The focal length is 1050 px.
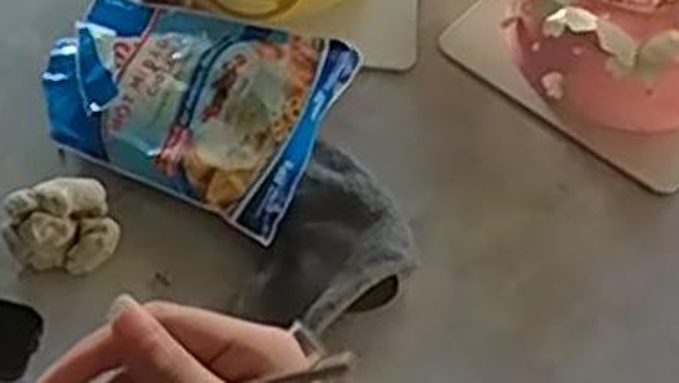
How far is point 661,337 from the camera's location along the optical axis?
0.772 m

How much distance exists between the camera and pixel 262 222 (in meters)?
0.728

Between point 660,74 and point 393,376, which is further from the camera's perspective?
point 660,74

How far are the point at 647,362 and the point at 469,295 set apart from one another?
12.8 centimetres

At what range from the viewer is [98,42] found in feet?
2.485

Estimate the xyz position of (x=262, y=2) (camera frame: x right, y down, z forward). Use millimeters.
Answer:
(-61, -150, 831)

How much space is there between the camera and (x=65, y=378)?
32.3 cm

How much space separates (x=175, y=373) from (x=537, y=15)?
54.9 cm

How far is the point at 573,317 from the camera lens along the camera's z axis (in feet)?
2.522

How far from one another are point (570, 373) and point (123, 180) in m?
0.329

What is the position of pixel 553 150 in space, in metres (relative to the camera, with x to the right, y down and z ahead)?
(0.157, -0.032, 0.826)

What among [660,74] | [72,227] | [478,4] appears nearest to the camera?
[72,227]

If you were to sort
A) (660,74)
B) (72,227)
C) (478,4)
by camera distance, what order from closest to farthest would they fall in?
(72,227) < (660,74) < (478,4)

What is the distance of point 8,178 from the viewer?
0.757 metres

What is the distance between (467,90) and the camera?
84.6 centimetres

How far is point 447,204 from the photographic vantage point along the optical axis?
783 mm

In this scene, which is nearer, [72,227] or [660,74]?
[72,227]

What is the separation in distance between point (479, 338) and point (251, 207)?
17.4cm

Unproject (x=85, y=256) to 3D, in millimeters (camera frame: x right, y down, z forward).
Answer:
(-174, 45, 710)

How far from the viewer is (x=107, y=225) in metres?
0.707

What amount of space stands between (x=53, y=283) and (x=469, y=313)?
0.284 m

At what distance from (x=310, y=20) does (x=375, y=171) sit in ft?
0.490
